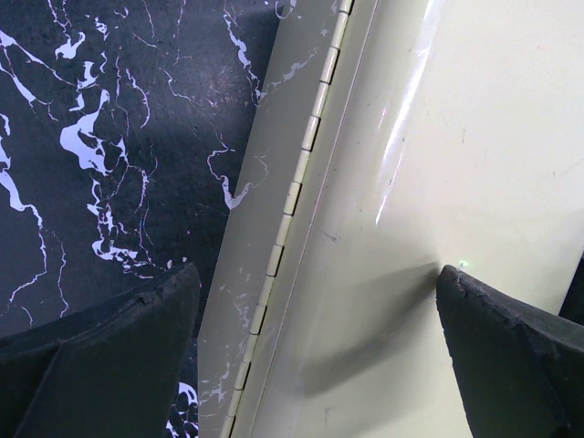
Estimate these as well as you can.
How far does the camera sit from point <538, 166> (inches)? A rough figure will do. 6 in
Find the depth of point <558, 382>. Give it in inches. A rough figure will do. 3 in
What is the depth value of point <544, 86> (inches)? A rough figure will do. 6 in
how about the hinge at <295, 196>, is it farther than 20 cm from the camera no
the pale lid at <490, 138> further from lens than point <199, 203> no
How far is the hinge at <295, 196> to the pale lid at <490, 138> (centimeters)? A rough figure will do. 7 cm
